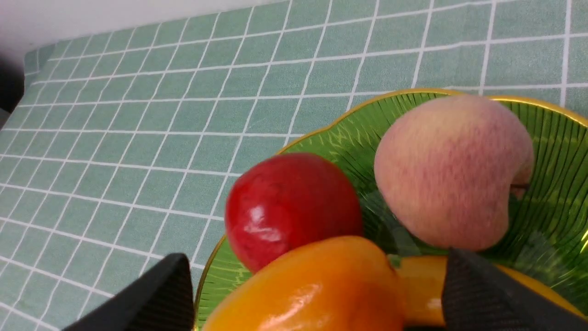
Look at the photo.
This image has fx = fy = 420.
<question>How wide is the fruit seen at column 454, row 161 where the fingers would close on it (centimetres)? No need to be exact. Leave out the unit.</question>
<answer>7</answer>
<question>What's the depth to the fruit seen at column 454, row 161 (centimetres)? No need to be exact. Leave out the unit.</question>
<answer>20</answer>
